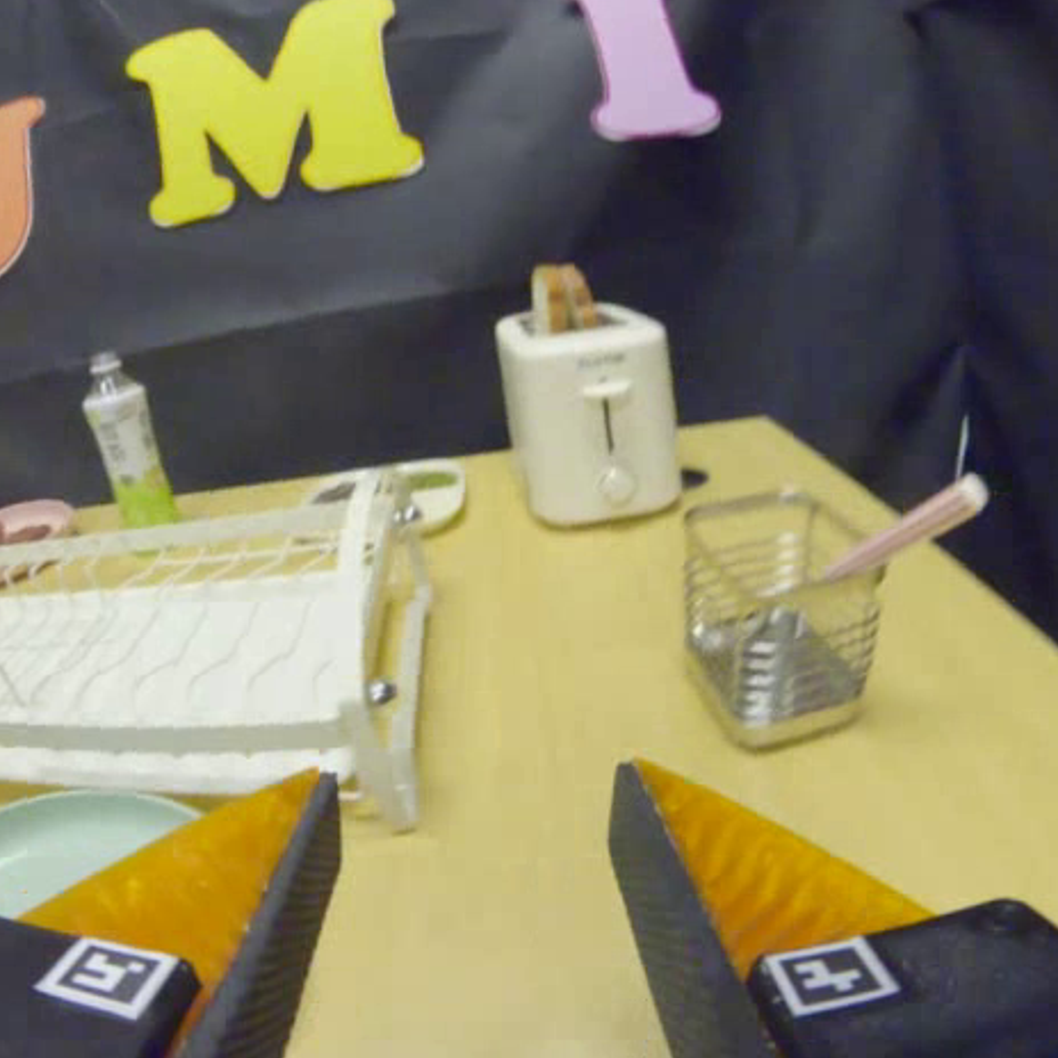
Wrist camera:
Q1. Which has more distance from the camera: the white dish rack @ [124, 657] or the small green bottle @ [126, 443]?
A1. When the small green bottle @ [126, 443] and the white dish rack @ [124, 657] are compared by camera distance, the farther is the small green bottle.

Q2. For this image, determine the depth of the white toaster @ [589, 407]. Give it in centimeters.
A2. The white toaster @ [589, 407] appears at a camera distance of 55.3 cm.

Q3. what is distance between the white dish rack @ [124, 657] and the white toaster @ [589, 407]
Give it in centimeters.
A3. Straight-line distance, the white dish rack @ [124, 657] to the white toaster @ [589, 407]: 39.8 cm.

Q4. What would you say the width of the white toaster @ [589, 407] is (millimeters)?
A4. In reality, the white toaster @ [589, 407] is 128 mm wide.

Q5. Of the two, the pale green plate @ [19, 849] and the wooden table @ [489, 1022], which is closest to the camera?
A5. Between the pale green plate @ [19, 849] and the wooden table @ [489, 1022], the one more in the foreground is the wooden table.

